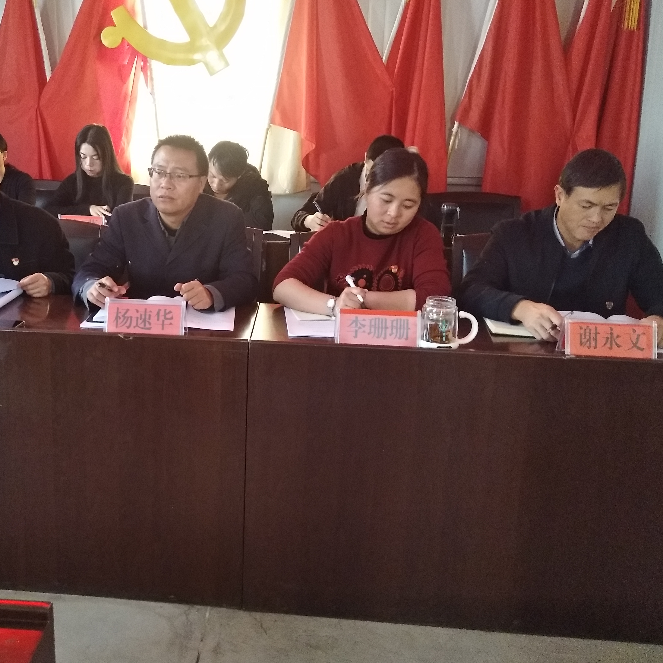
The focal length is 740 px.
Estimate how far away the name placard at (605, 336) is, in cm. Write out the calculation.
Endpoints: (565, 337), (657, 340)
Physical size ≈ 21.8 cm
Apparent size = √((657 − 565)² + (340 − 337)²) = 92 px
Depth = focal length × physical size ÷ apparent size = 740 × 21.8 ÷ 92 = 175.3 cm
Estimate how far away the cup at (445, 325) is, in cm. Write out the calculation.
Endpoints: (418, 322), (477, 322)
Physical size ≈ 14.7 cm
Apparent size = 477 − 418 = 59 px
Depth = focal length × physical size ÷ apparent size = 740 × 14.7 ÷ 59 = 184.4 cm
